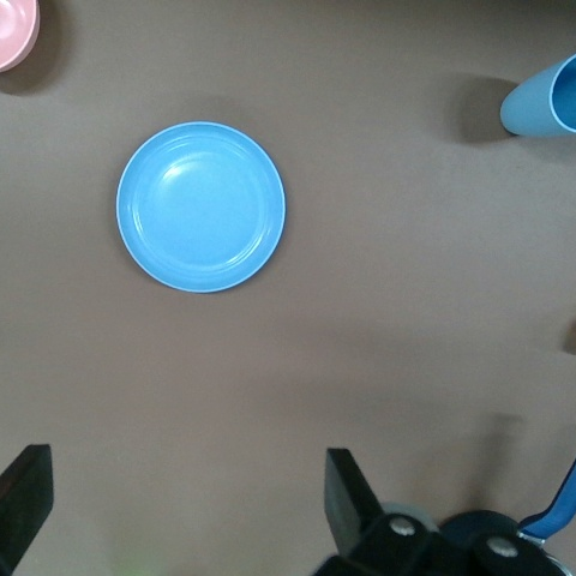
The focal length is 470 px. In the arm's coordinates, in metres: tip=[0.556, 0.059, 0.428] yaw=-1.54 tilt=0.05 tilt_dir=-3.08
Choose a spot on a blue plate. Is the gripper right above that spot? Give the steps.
Blue plate: at (201, 207)
Spot straight below the gripper: (211, 282)
Gap right in the image: about -0.010 m
Gap up in the image: about 0.091 m
Image right, in the arm's axes = (cos(yaw), sin(yaw)) = (cos(-1.54), sin(-1.54)) = (0.031, -1.000)
Image up, in the arm's axes = (-sin(yaw), cos(yaw)) = (1.000, 0.031)
Move = gap right * image right + gap up * image up = -0.010 * (0.031, -1.000) + 0.091 * (1.000, 0.031) = (0.091, 0.013) m
New position = tip + move = (0.556, 0.059) + (0.091, 0.013) = (0.647, 0.072) m
Distance to move = sqrt(0.091^2 + 0.013^2) = 0.092 m
Lined up (within 0.02 m)? 0.092 >= 0.02, so no
